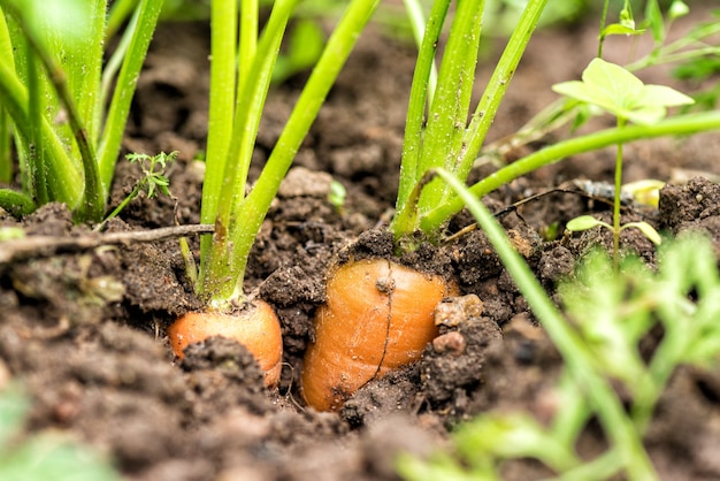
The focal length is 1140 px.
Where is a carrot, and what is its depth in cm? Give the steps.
Location: (368, 327)
Endpoints: (305, 401), (419, 272)
Size in the image = sqrt((419 - 305)^2 + (401 - 272)^2) = 172 px
Actual size ≈ 5.3 cm
Depth = focal length * actual size / size in the image = 1140 * 5.3 / 172 = 35.1 cm
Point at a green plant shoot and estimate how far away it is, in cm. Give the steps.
Location: (625, 108)
Endpoints: (618, 265), (620, 67)
Size in the image = sqrt((620 - 618)^2 + (265 - 67)^2) = 198 px
Actual size ≈ 5.1 cm
Depth = focal length * actual size / size in the image = 1140 * 5.1 / 198 = 29.4 cm
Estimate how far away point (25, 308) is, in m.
0.29
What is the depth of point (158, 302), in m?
0.32
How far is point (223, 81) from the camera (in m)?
0.32
